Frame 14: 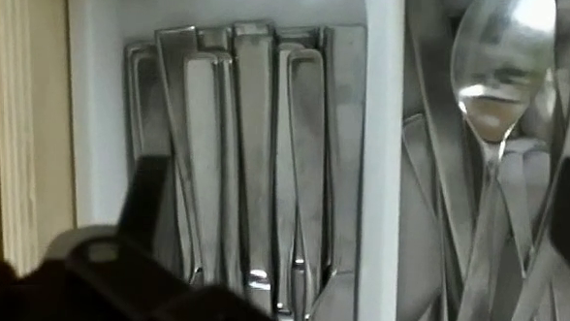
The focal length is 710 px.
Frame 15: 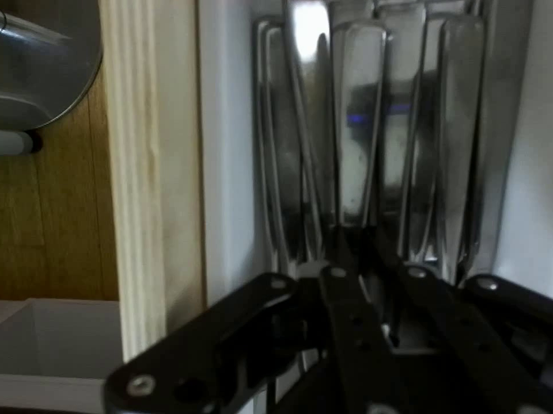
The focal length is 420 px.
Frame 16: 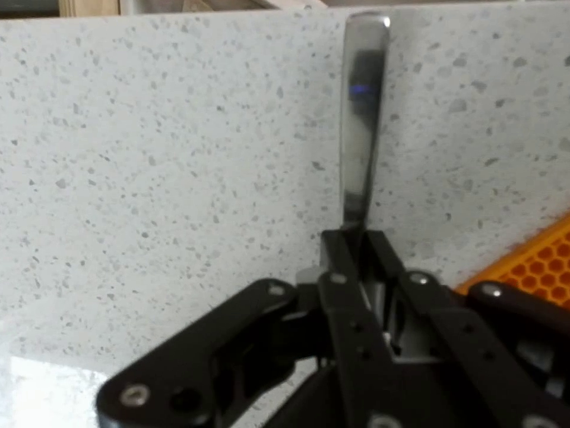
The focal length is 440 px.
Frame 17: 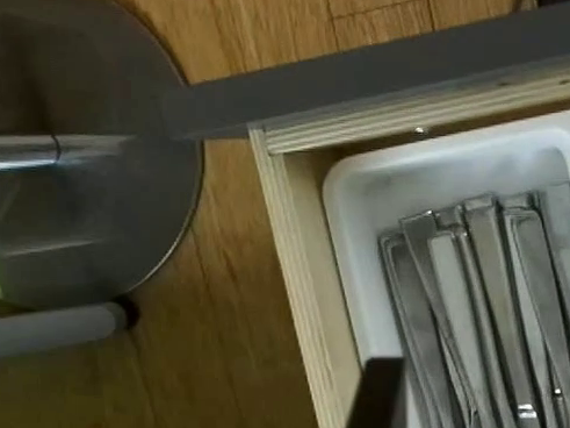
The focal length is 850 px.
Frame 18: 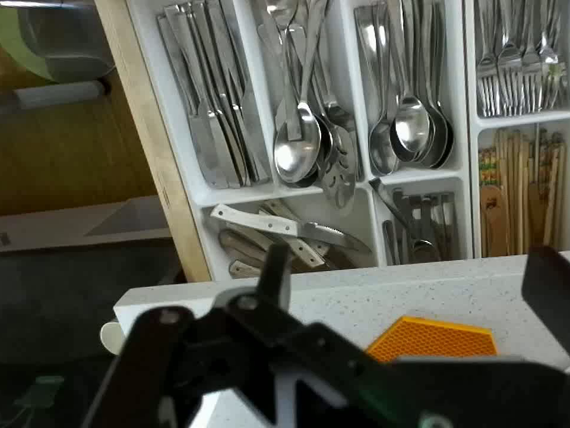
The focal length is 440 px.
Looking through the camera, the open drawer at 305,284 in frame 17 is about 376 mm away.
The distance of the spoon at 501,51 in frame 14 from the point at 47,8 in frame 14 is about 174 mm.
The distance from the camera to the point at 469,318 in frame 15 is 98 mm.
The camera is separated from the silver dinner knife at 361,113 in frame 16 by 153 mm.
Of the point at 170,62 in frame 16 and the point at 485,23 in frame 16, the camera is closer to the point at 485,23 in frame 16.
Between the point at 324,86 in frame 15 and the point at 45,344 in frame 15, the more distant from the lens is the point at 45,344 in frame 15.
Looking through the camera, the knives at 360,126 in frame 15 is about 164 mm away.
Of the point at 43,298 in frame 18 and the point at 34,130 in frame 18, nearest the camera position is the point at 43,298 in frame 18.
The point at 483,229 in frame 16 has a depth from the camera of 162 mm.
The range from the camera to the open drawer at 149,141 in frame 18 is 533 mm.
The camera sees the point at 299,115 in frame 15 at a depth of 166 mm.
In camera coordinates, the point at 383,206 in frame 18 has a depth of 571 mm.
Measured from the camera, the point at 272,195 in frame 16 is 177 mm away.
